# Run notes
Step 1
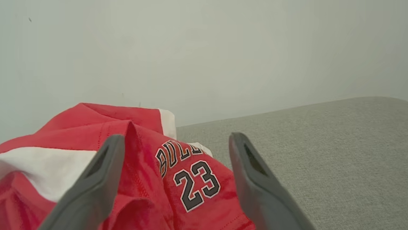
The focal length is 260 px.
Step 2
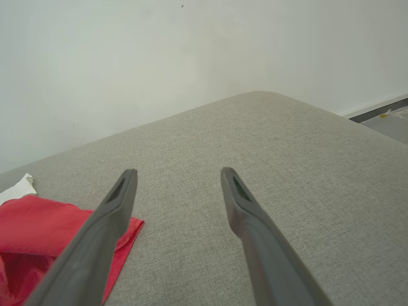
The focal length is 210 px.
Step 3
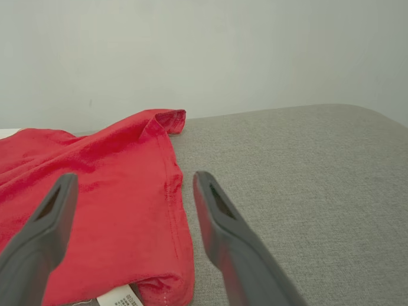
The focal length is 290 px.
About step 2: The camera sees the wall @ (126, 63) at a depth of 52.5 cm.
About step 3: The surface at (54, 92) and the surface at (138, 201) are 45.3 cm apart.
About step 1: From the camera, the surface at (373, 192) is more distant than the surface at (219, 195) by 3.6 cm.
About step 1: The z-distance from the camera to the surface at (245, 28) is 57.0 cm.
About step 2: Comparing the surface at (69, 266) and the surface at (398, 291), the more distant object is the surface at (398, 291).
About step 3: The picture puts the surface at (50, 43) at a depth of 54.4 cm.
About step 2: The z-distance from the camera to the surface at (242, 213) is 8.3 cm.
